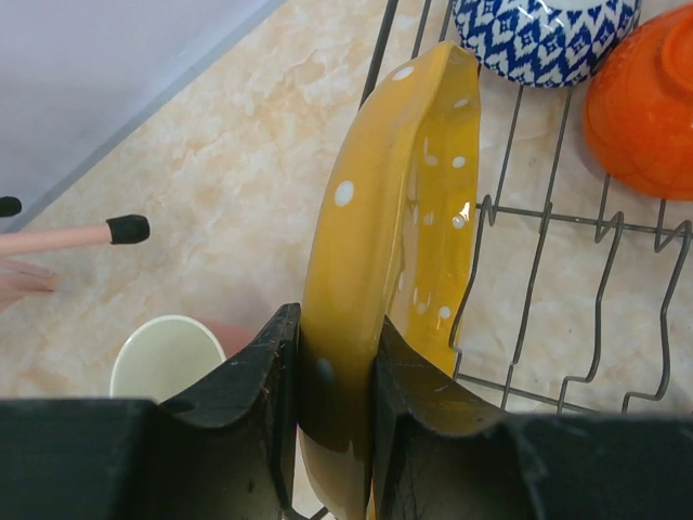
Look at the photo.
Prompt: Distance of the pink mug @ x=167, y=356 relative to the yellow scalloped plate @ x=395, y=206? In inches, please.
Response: 8.9

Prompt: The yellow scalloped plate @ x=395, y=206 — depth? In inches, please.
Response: 4.4

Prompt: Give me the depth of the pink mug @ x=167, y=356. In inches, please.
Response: 11.3

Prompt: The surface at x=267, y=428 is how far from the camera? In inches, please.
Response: 3.0

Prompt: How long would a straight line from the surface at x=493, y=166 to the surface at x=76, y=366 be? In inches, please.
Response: 15.4

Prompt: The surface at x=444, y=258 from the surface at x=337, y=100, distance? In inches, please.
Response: 7.8

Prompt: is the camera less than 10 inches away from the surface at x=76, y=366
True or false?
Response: false

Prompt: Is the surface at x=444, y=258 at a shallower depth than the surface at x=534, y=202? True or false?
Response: true

